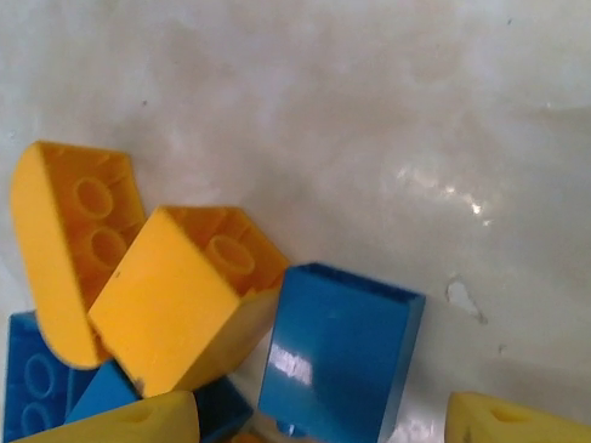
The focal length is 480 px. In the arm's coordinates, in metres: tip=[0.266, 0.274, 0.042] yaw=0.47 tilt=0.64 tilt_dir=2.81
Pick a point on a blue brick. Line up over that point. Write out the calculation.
Blue brick: at (347, 327)
Spot straight below the gripper: (355, 391)
Gap right in the image ≈ -0.001 m
Gap up in the image ≈ 0.015 m
Image right, in the arm's axes = (cos(yaw), sin(yaw)) = (cos(0.47), sin(0.47)) = (0.892, 0.453)
Image up, in the arm's axes = (-sin(yaw), cos(yaw)) = (-0.453, 0.892)
Move = gap right * image right + gap up * image up = -0.001 * (0.892, 0.453) + 0.015 * (-0.453, 0.892) = (-0.008, 0.013) m
Goal = tip + move = (0.266, 0.274) + (-0.008, 0.013) = (0.258, 0.287) m
Length of the move = sqrt((-0.008)^2 + 0.013^2) = 0.015 m
Lined up already (within 0.02 m)? 0.015 < 0.02, so yes
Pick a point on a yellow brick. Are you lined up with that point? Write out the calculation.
Yellow brick: at (182, 310)
Spot straight below the gripper: (355, 391)
Gap right in the image ≈ -0.035 m
Gap up in the image ≈ 0.019 m
Image right, in the arm's axes = (cos(yaw), sin(yaw)) = (cos(0.47), sin(0.47)) = (0.892, 0.453)
Image up, in the arm's axes = (-sin(yaw), cos(yaw)) = (-0.453, 0.892)
Move = gap right * image right + gap up * image up = -0.035 * (0.892, 0.453) + 0.019 * (-0.453, 0.892) = (-0.040, 0.001) m
Goal = tip + move = (0.266, 0.274) + (-0.040, 0.001) = (0.226, 0.275) m
Length of the move = sqrt((-0.040)^2 + 0.001^2) = 0.040 m
Lined up (within 0.02 m)? 0.040 >= 0.02, so no
